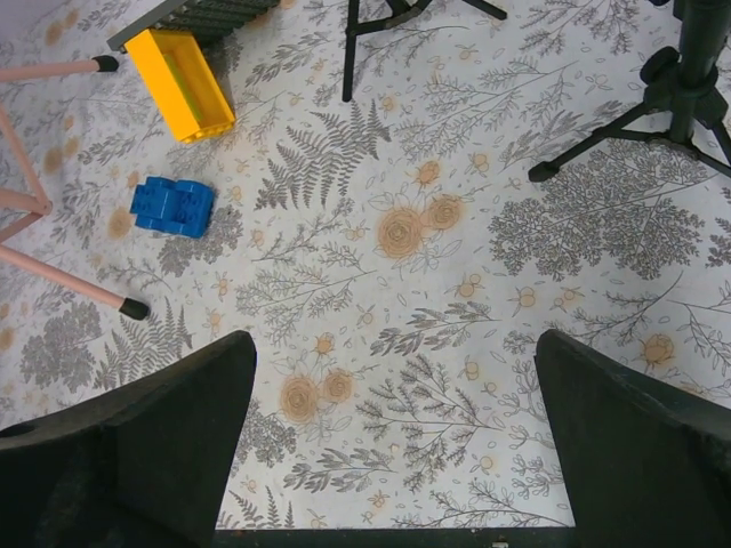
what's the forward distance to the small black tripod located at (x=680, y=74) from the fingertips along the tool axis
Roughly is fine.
approx. 0.17 m
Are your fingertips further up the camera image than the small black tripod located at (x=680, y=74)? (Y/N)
N
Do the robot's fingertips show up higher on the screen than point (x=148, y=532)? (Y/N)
Y
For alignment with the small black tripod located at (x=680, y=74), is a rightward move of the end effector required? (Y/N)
Y
